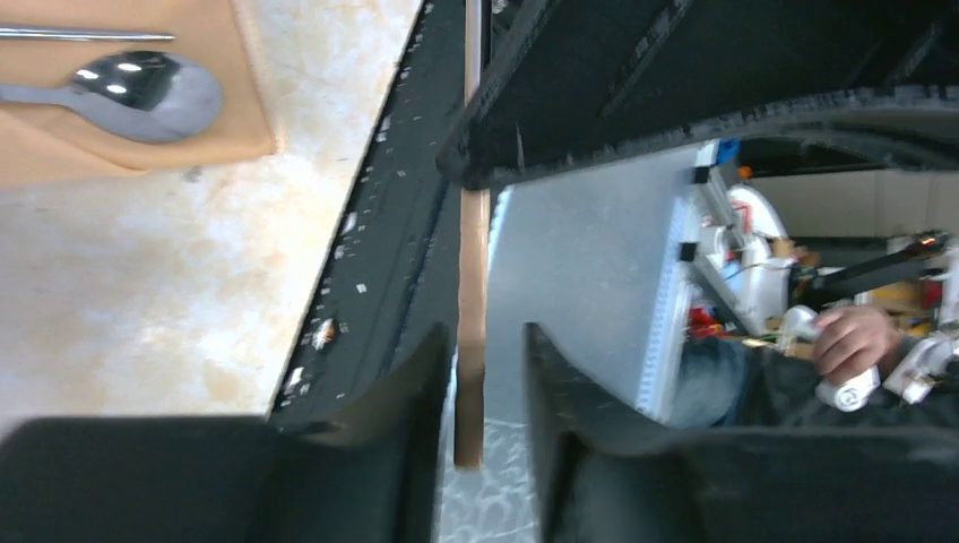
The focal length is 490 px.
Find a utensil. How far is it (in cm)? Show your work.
Location: (145, 93)
Edges: (111, 54), (111, 131)
Apparent span = 131 - 54 = 77 px
Real span: about 3.0 cm
Depth = focal length * real span / apparent span = 490 * 3.0 / 77 = 19.1 cm
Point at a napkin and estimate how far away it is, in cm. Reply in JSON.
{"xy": [54, 147], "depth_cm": 16.9}
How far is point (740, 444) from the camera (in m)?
0.032
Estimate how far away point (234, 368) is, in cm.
24.2
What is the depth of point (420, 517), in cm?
8.1
